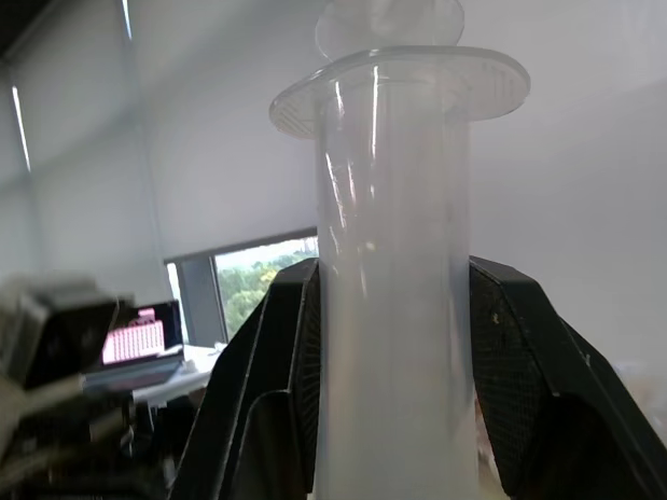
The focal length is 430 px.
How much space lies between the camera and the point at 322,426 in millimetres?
94

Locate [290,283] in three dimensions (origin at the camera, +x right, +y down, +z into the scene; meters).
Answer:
(-0.008, 0.007, 0.084)

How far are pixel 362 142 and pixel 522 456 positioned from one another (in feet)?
0.21

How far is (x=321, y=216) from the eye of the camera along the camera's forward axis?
0.315 ft

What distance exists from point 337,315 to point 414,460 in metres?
0.03

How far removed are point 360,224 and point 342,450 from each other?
49 millimetres

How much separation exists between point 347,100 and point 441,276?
4.2 cm

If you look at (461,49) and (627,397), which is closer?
(627,397)

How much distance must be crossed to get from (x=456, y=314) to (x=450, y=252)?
0.042 feet

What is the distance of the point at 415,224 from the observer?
0.09m

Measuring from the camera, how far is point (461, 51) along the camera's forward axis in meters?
0.09

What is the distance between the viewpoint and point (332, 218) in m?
0.09

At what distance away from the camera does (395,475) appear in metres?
0.09

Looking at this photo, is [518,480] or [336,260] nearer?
[518,480]

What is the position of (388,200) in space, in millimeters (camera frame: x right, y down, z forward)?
(11, -10, 89)

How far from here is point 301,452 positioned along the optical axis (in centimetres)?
6.7

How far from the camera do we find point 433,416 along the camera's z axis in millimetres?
87

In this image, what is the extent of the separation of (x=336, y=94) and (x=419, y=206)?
31 millimetres

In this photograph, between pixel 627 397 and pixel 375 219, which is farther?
pixel 375 219

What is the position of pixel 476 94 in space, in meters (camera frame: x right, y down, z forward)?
(0.034, -0.037, 0.100)

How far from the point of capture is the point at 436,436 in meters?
0.09
